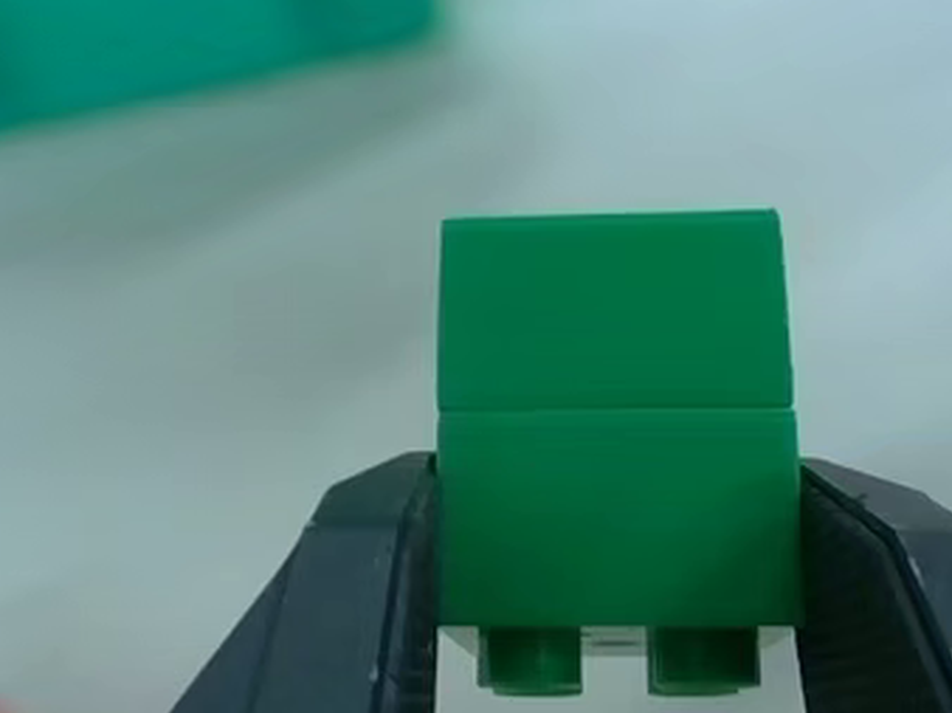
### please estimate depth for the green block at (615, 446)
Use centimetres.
9.3 cm

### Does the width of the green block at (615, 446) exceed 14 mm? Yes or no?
yes

